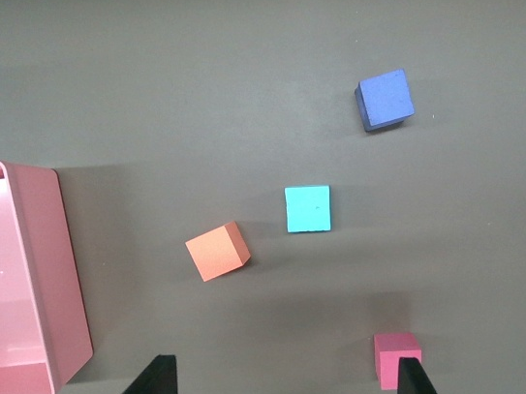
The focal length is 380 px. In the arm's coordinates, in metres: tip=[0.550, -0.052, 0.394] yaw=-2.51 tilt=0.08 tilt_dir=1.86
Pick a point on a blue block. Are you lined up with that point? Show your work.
Blue block: at (384, 98)
Going straight down, the gripper lands at: (312, 230)
Offset right in the image ≈ 0.094 m
Offset up in the image ≈ 0.168 m
Image right, in the arm's axes = (cos(yaw), sin(yaw)) = (cos(-2.51), sin(-2.51)) = (-0.807, -0.590)
Image up, in the arm's axes = (-sin(yaw), cos(yaw)) = (0.590, -0.807)
Move = offset right * image right + offset up * image up = 0.094 * (-0.807, -0.590) + 0.168 * (0.590, -0.807) = (0.023, -0.191) m
Target = tip + move = (0.550, -0.052) + (0.023, -0.191) = (0.573, -0.243) m
Distance to move = sqrt(0.023^2 + (-0.191)^2) = 0.192 m
Lined up (within 0.02 m)? 0.192 >= 0.02, so no
